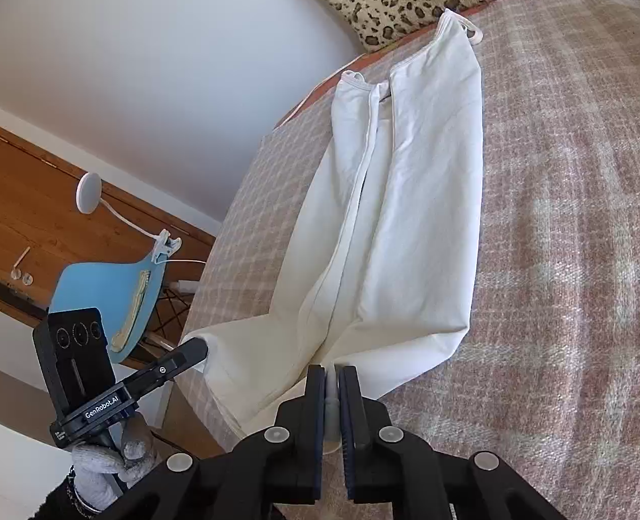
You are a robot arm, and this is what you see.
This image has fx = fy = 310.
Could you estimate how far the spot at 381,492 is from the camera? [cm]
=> 5.9 centimetres.
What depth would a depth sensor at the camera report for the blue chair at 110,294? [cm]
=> 99.7 centimetres.
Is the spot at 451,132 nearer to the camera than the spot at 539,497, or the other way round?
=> The spot at 539,497.
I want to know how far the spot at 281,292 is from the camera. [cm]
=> 28.1 centimetres.
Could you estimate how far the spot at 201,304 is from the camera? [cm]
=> 49.7 centimetres.
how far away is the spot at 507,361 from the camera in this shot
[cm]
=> 11.7 centimetres.
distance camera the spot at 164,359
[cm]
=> 19.0 centimetres.
